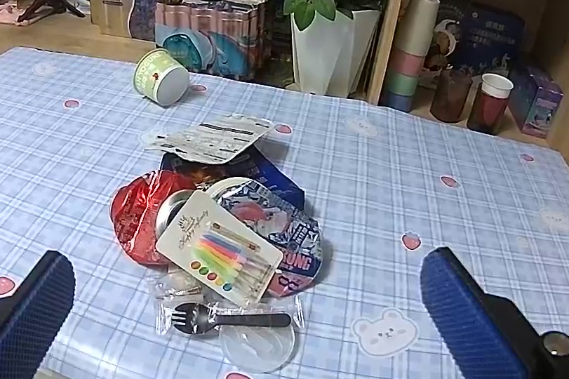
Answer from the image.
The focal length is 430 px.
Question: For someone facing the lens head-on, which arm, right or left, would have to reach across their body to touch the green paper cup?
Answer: left

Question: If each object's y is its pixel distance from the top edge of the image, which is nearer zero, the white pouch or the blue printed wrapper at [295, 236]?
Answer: the white pouch

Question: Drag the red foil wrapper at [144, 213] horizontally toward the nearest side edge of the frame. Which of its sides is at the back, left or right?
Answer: right

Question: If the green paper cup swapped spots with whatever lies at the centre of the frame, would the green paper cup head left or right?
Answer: right

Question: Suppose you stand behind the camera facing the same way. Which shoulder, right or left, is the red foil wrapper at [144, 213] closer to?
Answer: left

